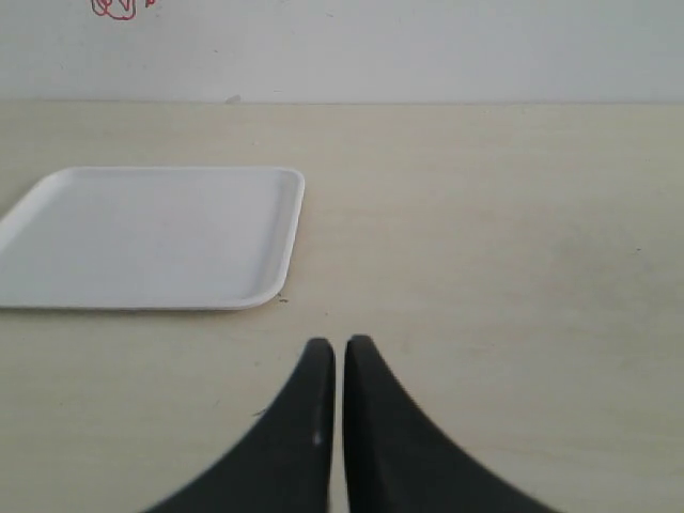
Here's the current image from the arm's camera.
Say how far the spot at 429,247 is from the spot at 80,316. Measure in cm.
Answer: 26.6 cm
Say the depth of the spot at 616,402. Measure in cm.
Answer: 30.6 cm
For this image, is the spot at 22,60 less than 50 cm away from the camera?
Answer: No
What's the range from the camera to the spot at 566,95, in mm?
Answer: 632 mm
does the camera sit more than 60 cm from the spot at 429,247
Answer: No
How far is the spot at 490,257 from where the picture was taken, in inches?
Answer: 16.3 in
